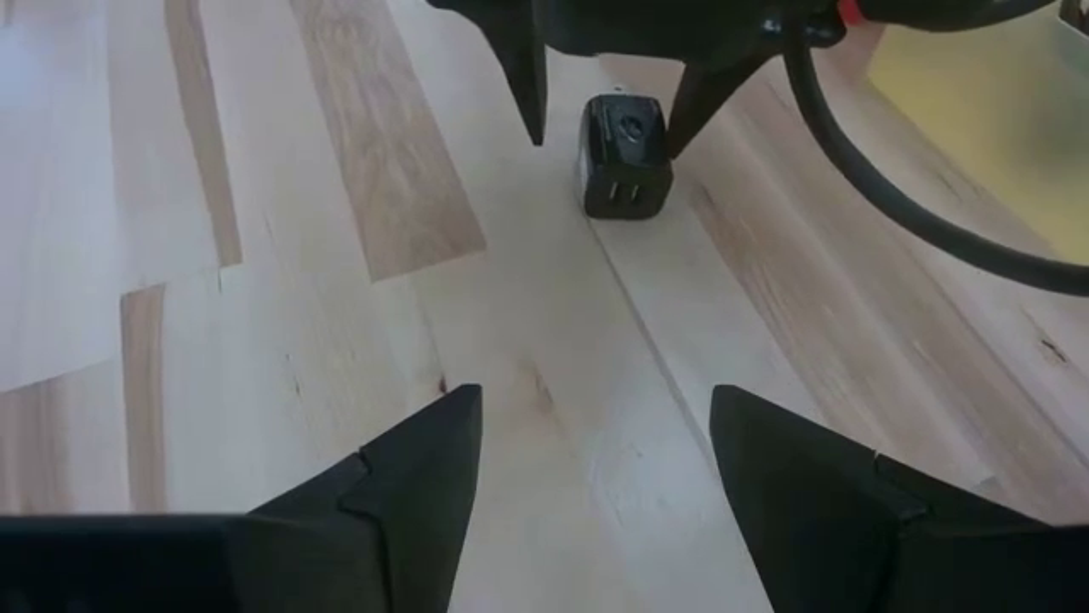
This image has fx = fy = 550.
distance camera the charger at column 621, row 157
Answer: Its depth is about 20.4 centimetres.
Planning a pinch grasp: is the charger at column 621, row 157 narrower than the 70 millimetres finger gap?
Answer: Yes
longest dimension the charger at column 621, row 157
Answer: 4.9 centimetres, roughly.
